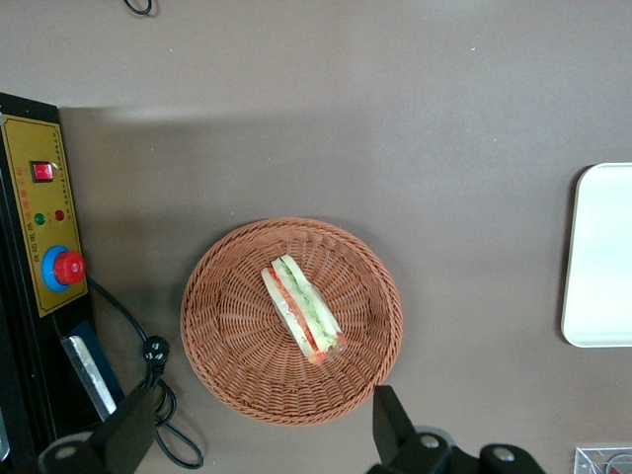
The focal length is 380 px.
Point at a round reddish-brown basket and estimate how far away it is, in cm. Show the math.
Location: (238, 335)
Endpoints: (180, 321), (402, 321)
Size in the image = 402 - 180 = 222 px
Physical size ≈ 29.3 cm
Distance = focal length × physical size / size in the image = 380 × 29.3 / 222 = 50.2 cm
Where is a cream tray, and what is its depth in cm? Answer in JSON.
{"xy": [602, 256], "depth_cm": 53.7}
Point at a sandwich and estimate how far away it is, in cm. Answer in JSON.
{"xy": [302, 308], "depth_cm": 45.6}
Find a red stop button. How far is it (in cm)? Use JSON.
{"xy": [67, 266], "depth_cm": 46.2}
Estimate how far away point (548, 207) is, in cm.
52.7
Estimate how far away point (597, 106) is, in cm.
50.3
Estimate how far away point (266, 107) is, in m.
0.505
